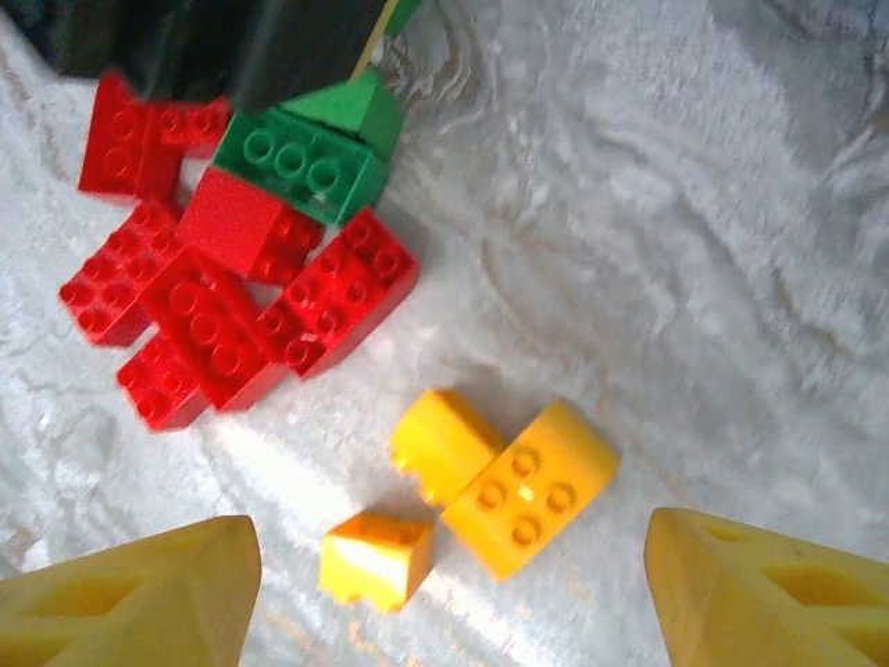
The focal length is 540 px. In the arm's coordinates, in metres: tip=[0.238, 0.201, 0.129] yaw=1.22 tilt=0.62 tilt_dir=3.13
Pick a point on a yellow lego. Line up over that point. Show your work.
Yellow lego: pixel (557, 466)
Going straight down, the gripper lands at: (515, 475)
Error right in the picture: about 0.014 m
Error up in the picture: about 0.002 m
Picture right, in the arm's axes = (cos(yaw), sin(yaw)) = (cos(1.22), sin(1.22)) = (0.344, 0.939)
Picture up, in the arm's axes = (-sin(yaw), cos(yaw)) = (-0.939, 0.344)
Move = error right * picture right + error up * picture up = 0.014 * (0.344, 0.939) + 0.002 * (-0.939, 0.344) = (0.003, 0.014) m
New position = tip + move = (0.238, 0.201) + (0.003, 0.014) = (0.241, 0.215) m
Length of the move = sqrt(0.003^2 + 0.014^2) = 0.014 m
Lined up already (within 0.02 m)? 0.014 < 0.02, so yes
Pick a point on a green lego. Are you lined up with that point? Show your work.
Green lego: pixel (359, 107)
Going straight down, the gripper lands at: (515, 475)
Error right in the picture: about -0.049 m
Error up in the picture: about 0.131 m
Picture right, in the arm's axes = (cos(yaw), sin(yaw)) = (cos(1.22), sin(1.22)) = (0.344, 0.939)
Picture up, in the arm's axes = (-sin(yaw), cos(yaw)) = (-0.939, 0.344)
Move = error right * picture right + error up * picture up = -0.049 * (0.344, 0.939) + 0.131 * (-0.939, 0.344) = (-0.140, -0.001) m
New position = tip + move = (0.238, 0.201) + (-0.140, -0.001) = (0.098, 0.200) m
Length of the move = sqrt((-0.140)^2 + (-0.001)^2) = 0.140 m
Lined up (within 0.02 m)? 0.140 >= 0.02, so no
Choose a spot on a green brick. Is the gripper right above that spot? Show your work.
Green brick: pixel (320, 170)
Going straight down, the gripper lands at: (515, 475)
Error right in the picture: about -0.070 m
Error up in the picture: about 0.115 m
Picture right, in the arm's axes = (cos(yaw), sin(yaw)) = (cos(1.22), sin(1.22)) = (0.344, 0.939)
Picture up, in the arm's axes = (-sin(yaw), cos(yaw)) = (-0.939, 0.344)
Move = error right * picture right + error up * picture up = -0.070 * (0.344, 0.939) + 0.115 * (-0.939, 0.344) = (-0.132, -0.026) m
New position = tip + move = (0.238, 0.201) + (-0.132, -0.026) = (0.106, 0.175) m
Length of the move = sqrt((-0.132)^2 + (-0.026)^2) = 0.135 m
Lined up (within 0.02 m)? 0.135 >= 0.02, so no
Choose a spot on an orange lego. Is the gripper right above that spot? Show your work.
Orange lego: pixel (375, 556)
Going straight down, the gripper lands at: (515, 475)
Error right in the picture: about -0.046 m
Error up in the picture: about -0.026 m
Picture right, in the arm's axes = (cos(yaw), sin(yaw)) = (cos(1.22), sin(1.22)) = (0.344, 0.939)
Picture up, in the arm's axes = (-sin(yaw), cos(yaw)) = (-0.939, 0.344)
Move = error right * picture right + error up * picture up = -0.046 * (0.344, 0.939) + (-0.026) * (-0.939, 0.344) = (0.009, -0.052) m
New position = tip + move = (0.238, 0.201) + (0.009, -0.052) = (0.247, 0.149) m
Length of the move = sqrt(0.009^2 + (-0.052)^2) = 0.053 m
Lined up (within 0.02 m)? 0.053 >= 0.02, so no
